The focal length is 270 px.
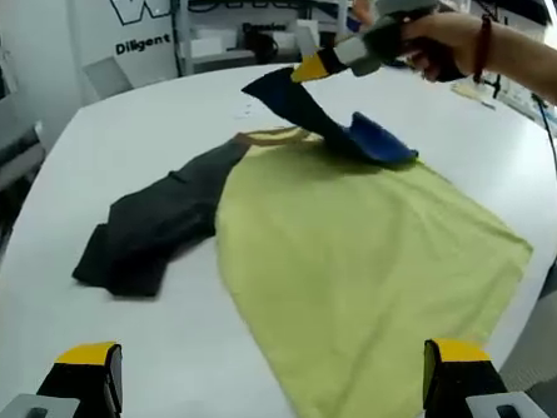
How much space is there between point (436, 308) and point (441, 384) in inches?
6.43

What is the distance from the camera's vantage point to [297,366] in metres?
0.16

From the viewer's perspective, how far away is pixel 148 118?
55.2cm

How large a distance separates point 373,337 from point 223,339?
11.5 centimetres

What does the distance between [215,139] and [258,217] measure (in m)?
0.22

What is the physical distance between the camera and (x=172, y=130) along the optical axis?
478mm

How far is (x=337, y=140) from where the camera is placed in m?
0.36

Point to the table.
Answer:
[165, 414]

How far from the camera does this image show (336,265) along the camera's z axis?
9.15 inches

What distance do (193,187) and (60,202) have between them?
231mm

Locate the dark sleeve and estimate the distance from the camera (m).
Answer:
(145,228), 0.253 m

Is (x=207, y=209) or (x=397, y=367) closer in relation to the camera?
(x=397, y=367)

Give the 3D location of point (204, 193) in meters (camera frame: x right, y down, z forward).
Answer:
(-0.088, -0.019, 0.308)

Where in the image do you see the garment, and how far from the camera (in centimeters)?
(346, 259), 23.8 centimeters

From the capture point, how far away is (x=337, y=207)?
0.29 metres

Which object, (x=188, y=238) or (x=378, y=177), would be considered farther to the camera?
(x=378, y=177)

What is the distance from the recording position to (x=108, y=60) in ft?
4.82

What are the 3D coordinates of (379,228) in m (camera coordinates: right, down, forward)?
(0.109, 0.020, 0.270)

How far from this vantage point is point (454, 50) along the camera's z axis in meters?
0.17

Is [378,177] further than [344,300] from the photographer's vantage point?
Yes
